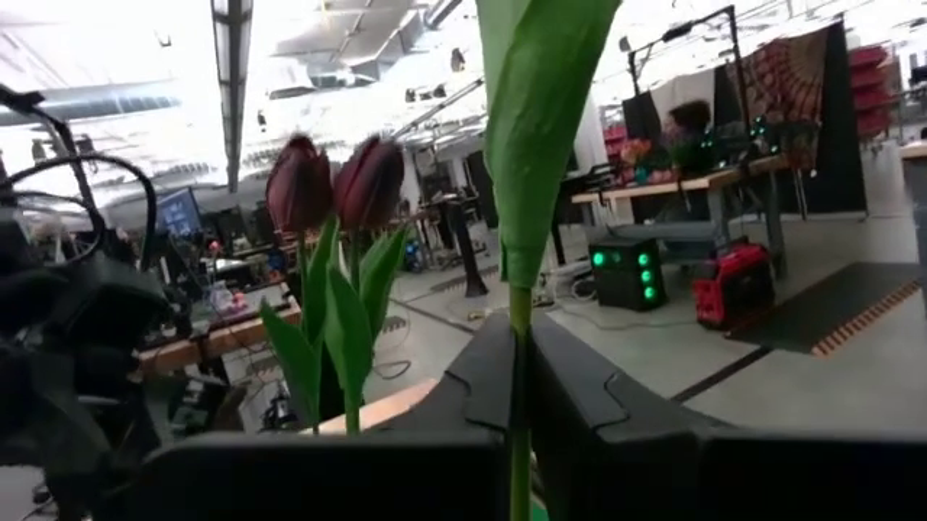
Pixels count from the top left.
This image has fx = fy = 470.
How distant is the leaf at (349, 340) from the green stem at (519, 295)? around 0.179 metres
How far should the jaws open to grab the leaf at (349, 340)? around 0.026 metres
